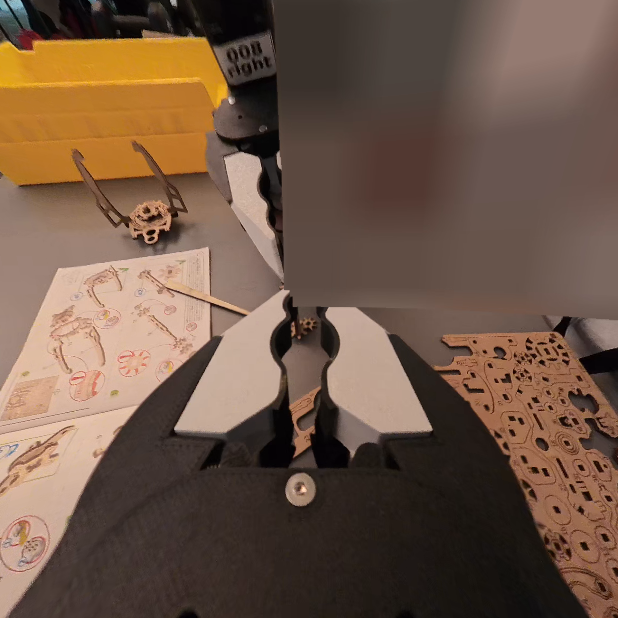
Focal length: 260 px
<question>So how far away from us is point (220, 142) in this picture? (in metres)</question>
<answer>Roughly 0.192 metres from the viewpoint.</answer>
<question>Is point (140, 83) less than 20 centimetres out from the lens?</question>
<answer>No.</answer>
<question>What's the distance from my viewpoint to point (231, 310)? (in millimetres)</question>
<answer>229 millimetres or so.</answer>
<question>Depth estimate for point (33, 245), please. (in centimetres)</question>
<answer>27.3 centimetres or so.</answer>
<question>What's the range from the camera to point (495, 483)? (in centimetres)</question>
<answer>Approximately 5.4 centimetres.</answer>
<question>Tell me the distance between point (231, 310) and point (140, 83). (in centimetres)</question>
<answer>Just about 26.5 centimetres.</answer>
